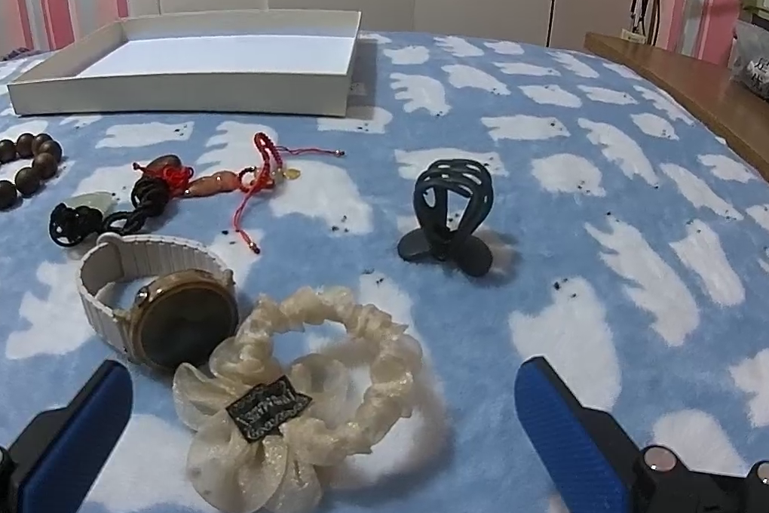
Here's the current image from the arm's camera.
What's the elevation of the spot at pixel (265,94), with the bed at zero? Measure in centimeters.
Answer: 1.5
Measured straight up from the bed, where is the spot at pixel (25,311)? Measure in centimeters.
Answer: 0.0
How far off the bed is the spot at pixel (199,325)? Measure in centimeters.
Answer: 1.7
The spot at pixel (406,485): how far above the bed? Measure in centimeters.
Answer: 0.0
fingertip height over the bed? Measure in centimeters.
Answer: 4.2
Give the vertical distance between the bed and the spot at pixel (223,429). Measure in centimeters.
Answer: 1.5
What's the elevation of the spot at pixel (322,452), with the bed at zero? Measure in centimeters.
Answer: 2.3
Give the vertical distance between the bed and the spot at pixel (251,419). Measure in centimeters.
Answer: 1.6
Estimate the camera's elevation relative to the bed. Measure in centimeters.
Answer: 15.0
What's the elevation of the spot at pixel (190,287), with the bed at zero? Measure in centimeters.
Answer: 3.3
